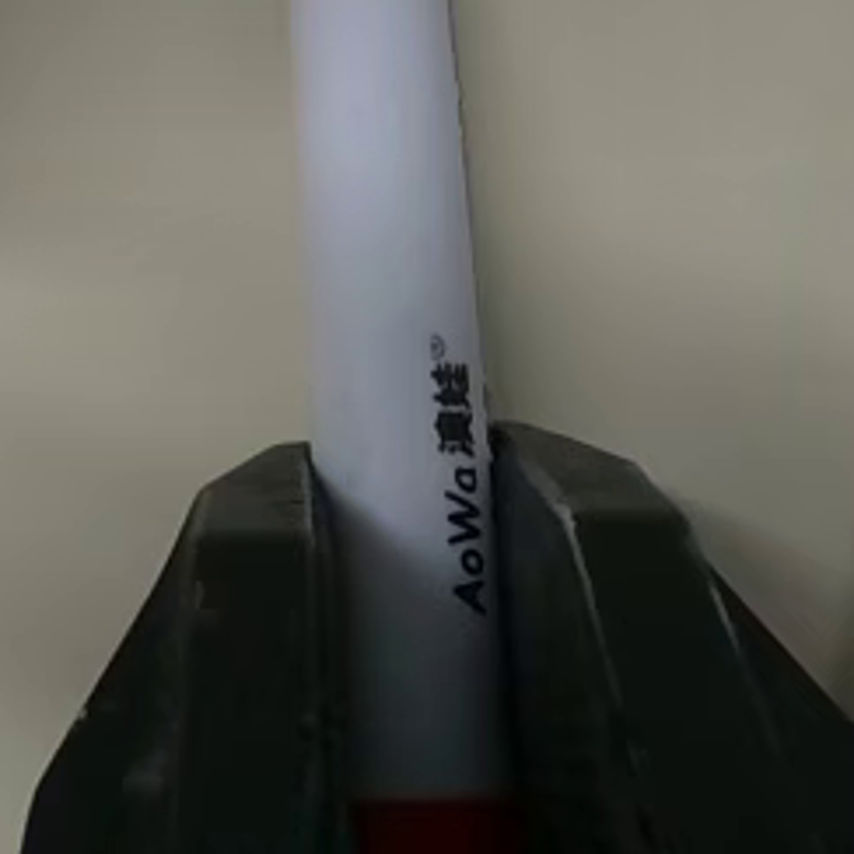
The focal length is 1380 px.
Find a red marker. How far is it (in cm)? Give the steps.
Position in the image: (404, 460)
Edge pixels: (318, 406), (485, 395)
Apparent span = sqrt((485 - 318)^2 + (406 - 395)^2) = 167 px
Actual span ≈ 1.2 cm
Distance = focal length * actual span / apparent span = 1380 * 1.2 / 167 = 9.9 cm
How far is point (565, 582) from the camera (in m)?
0.076
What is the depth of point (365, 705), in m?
0.086
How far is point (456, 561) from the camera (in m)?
0.089
